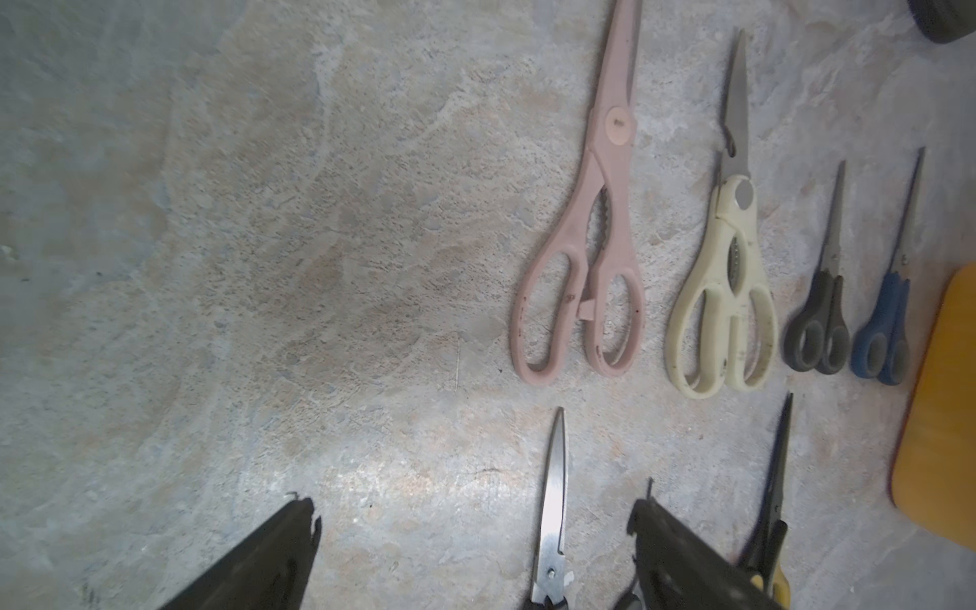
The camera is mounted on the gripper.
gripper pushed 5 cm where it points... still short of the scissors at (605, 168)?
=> yep
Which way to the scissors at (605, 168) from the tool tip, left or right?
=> right
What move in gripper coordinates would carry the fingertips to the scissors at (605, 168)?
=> right 6.2 cm; up 7.5 cm; forward 11.5 cm
